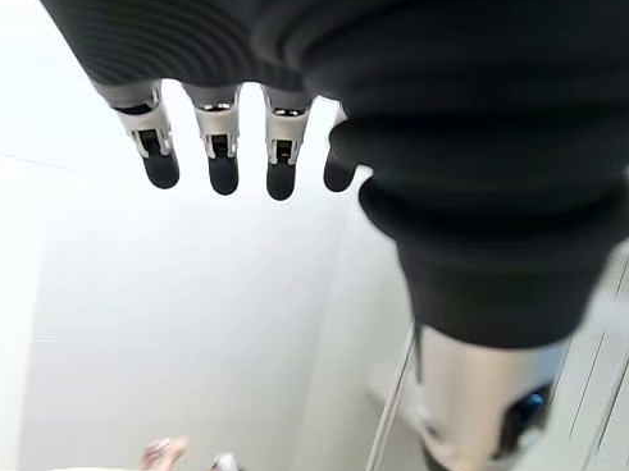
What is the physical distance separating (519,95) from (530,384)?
47mm

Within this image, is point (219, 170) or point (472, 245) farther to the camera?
point (219, 170)

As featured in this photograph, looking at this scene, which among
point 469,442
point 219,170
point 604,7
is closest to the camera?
point 604,7

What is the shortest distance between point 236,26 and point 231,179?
113 mm

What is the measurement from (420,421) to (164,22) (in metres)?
0.09

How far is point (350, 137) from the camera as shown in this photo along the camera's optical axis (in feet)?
0.22

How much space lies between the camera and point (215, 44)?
0.255ft

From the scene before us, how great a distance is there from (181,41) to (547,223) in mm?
70

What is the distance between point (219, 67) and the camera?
86mm

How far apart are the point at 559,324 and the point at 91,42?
0.327 ft

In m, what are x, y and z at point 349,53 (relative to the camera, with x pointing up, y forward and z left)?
(0.025, 0.056, -0.004)

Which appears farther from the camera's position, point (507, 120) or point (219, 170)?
point (219, 170)

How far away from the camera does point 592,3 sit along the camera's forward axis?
0.04 meters

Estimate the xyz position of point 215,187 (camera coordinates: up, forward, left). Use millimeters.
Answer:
(22, 187, 48)

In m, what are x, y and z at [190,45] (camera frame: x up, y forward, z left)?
(0.037, 0.078, 0.024)

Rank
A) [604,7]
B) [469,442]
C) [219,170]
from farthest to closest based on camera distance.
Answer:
[219,170] > [469,442] > [604,7]

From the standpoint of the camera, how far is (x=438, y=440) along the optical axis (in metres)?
0.07

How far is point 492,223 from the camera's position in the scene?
5.8 cm

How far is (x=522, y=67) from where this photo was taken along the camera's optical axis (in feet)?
0.15

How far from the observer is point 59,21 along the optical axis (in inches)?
2.98

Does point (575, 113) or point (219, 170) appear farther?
point (219, 170)

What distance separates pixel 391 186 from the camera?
65mm

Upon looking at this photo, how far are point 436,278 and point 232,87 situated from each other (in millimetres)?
74
